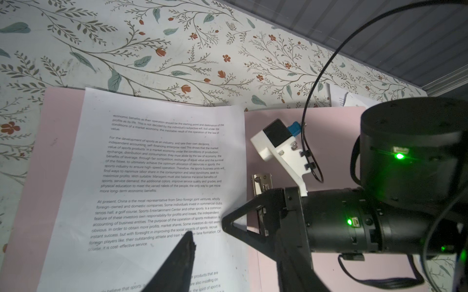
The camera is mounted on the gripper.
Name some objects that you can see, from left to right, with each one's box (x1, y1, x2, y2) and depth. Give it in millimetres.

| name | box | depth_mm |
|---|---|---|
| white printed paper | [37, 89, 249, 292] | 210 |
| white printed paper | [329, 84, 348, 107] | 394 |

